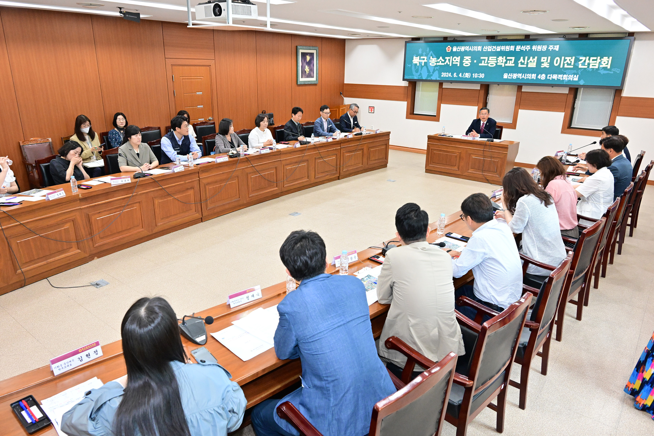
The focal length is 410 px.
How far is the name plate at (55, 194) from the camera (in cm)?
391.0
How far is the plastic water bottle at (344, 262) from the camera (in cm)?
267.0
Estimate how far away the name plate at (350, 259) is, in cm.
289.1
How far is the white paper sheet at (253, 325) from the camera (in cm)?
215.0
